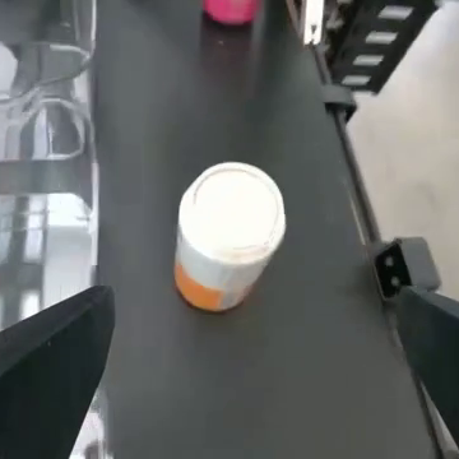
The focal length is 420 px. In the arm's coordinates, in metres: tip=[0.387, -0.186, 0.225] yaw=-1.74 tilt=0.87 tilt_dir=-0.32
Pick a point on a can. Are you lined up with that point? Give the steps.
Can: at (231, 237)
Going straight down, the gripper lands at: (190, 406)
Gap right in the picture ≈ 0.010 m
Gap up in the picture ≈ 0.080 m
Picture right, in the arm's axes = (cos(yaw), sin(yaw)) = (cos(-1.74), sin(-1.74)) = (-0.168, -0.986)
Picture up, in the arm's axes = (-sin(yaw), cos(yaw)) = (0.986, -0.168)
Move = gap right × picture right + gap up × picture up = 0.010 × (-0.168, -0.986) + 0.080 × (0.986, -0.168) = (0.077, -0.023) m
Goal = tip + move = (0.387, -0.186) + (0.077, -0.023) = (0.464, -0.209) m
Length of the move = √(0.077² + (-0.023)²) = 0.080 m
Lined up (within 0.02 m)? 0.080 ≥ 0.02, so no
